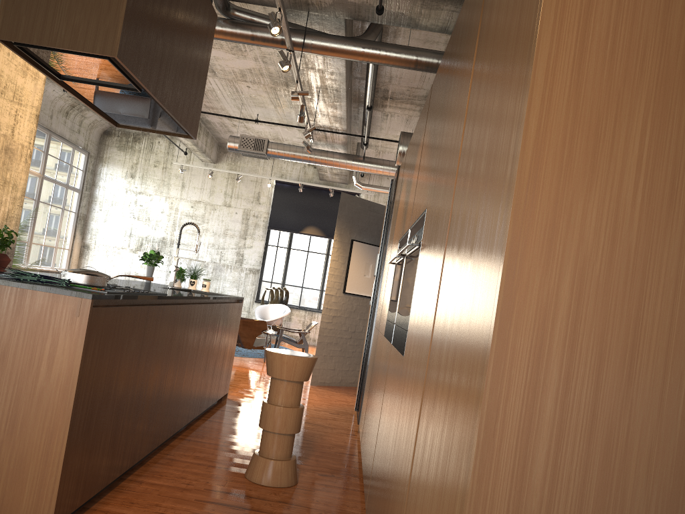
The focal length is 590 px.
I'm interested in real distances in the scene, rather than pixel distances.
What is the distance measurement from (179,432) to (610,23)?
16.3 feet

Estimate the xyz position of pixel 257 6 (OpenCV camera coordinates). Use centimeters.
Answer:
(-119, -376, 826)

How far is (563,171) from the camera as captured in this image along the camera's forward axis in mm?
1346

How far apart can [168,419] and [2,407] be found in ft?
6.27

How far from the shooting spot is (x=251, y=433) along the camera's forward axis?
579 centimetres

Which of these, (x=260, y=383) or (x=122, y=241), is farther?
(x=122, y=241)

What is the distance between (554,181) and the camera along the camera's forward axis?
53.0 inches

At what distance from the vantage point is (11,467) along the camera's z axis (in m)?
2.99

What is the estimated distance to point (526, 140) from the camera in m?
1.35

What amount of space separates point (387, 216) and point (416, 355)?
501 cm

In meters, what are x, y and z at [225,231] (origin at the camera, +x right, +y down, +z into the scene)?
(-3.33, -1.26, 16.90)

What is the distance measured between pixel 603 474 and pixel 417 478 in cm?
85

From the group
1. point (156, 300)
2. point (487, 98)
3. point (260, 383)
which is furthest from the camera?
point (260, 383)

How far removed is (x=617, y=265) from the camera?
134 centimetres

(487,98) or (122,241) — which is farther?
(122,241)

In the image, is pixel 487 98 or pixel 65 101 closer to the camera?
pixel 487 98

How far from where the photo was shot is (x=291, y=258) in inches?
668

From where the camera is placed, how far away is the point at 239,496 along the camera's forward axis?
403 centimetres

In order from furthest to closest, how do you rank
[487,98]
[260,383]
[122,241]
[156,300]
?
[122,241]
[260,383]
[156,300]
[487,98]

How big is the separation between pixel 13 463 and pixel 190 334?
2175 millimetres

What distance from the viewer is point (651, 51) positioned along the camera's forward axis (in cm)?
135

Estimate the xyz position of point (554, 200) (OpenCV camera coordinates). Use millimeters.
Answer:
(481, -172, 1344)

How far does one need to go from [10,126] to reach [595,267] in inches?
280
